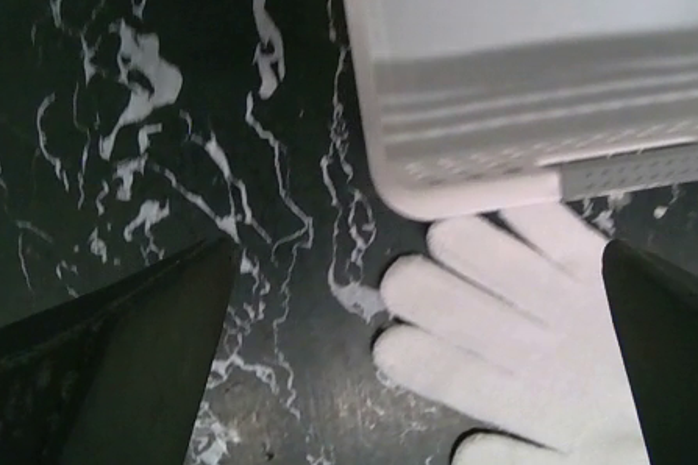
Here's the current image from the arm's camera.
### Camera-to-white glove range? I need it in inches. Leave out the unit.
11.7

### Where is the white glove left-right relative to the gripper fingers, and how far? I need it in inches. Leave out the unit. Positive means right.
1.8

